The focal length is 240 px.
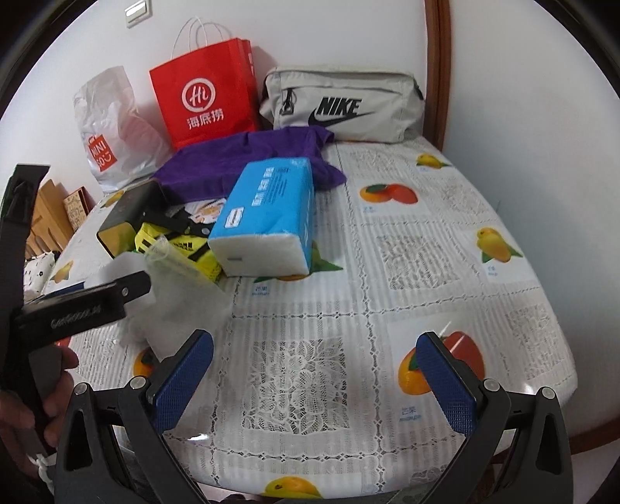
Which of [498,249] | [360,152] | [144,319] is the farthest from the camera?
[360,152]

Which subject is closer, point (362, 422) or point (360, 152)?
point (362, 422)

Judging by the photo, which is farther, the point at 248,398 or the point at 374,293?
the point at 374,293

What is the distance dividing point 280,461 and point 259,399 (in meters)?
0.05

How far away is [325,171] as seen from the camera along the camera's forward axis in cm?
32.7

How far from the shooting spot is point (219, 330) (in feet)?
0.65

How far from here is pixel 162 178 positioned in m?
0.39

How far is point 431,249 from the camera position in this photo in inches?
9.61

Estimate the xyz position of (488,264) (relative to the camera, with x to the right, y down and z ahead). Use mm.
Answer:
(197, 1, 220)

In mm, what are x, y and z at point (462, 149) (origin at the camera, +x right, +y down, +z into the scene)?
(397, -310, 502)

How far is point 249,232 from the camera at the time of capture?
19.8 cm

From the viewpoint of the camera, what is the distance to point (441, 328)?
0.18 m

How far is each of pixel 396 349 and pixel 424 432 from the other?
73 millimetres

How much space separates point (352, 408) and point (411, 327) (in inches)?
3.32

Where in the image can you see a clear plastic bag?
(174, 299)

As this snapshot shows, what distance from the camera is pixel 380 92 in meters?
0.40

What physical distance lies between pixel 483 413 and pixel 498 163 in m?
0.56

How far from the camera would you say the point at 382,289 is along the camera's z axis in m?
0.21
